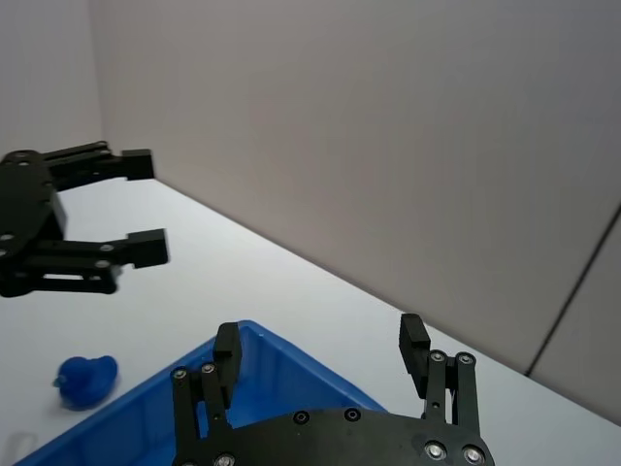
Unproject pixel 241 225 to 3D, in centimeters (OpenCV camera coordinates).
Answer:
(-11.9, -1.3, 67.1)

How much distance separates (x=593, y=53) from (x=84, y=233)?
0.681 m

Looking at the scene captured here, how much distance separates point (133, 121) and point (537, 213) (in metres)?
0.792

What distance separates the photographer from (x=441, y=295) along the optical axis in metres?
0.494

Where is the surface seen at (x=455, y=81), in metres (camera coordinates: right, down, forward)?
(0.157, -0.163, 0.406)

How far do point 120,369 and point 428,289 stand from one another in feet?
1.239

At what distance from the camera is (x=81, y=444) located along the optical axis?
260mm

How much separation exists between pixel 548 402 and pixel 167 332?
1.433 ft

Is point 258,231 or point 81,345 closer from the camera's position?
point 81,345

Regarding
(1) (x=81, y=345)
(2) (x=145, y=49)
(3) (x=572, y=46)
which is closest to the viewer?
(3) (x=572, y=46)

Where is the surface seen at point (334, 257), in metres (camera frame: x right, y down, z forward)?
(0.039, 0.037, 0.589)

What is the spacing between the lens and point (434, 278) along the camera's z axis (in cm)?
49.3

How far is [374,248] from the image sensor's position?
539mm

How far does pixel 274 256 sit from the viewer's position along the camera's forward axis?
60.5 centimetres

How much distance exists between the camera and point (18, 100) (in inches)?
28.90

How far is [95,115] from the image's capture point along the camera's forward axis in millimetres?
858

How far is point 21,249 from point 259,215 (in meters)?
0.498

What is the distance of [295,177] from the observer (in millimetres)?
592

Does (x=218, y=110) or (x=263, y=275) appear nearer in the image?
(x=263, y=275)

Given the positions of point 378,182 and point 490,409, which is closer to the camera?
point 490,409

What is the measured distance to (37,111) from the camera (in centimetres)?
76.7

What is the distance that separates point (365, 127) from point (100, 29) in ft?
2.179

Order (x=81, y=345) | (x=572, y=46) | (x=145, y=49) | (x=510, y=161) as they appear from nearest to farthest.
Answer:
(x=572, y=46), (x=510, y=161), (x=81, y=345), (x=145, y=49)
